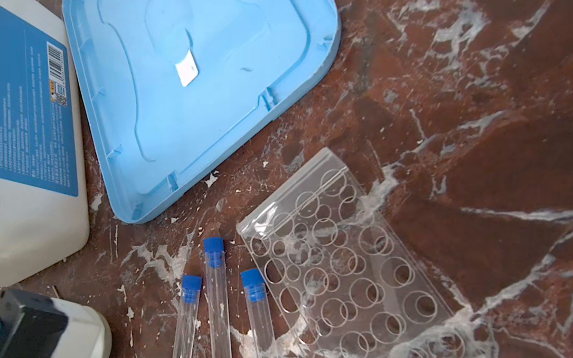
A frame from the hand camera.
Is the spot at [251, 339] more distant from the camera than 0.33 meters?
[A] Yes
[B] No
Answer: B
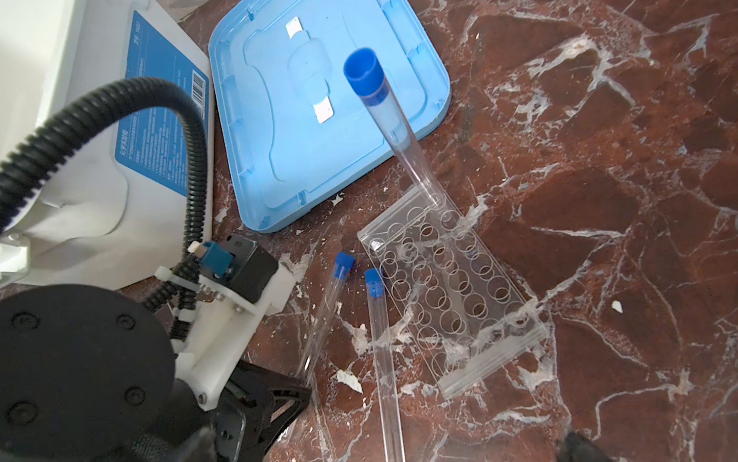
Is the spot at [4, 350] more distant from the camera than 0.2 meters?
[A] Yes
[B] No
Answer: B
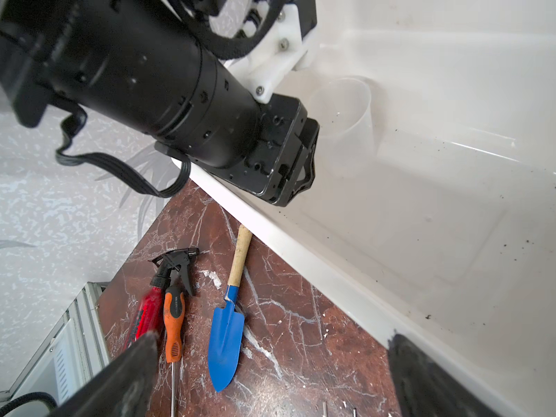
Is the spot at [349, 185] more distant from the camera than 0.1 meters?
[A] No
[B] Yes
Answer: B
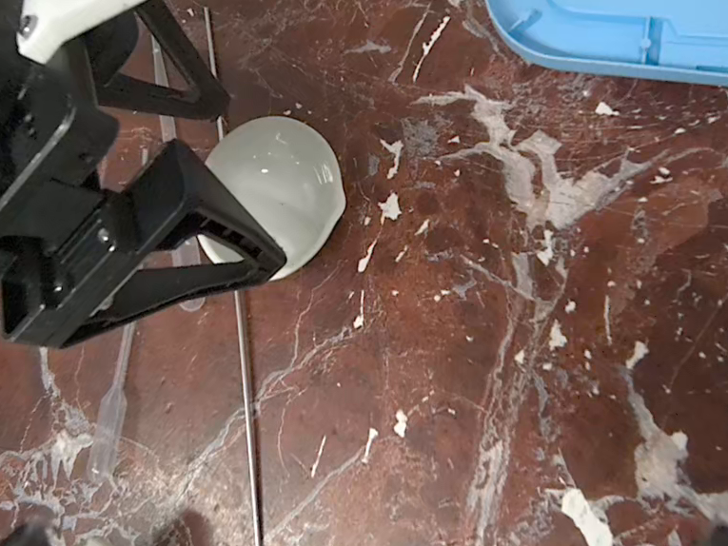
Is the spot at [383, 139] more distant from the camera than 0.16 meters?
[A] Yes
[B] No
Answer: A
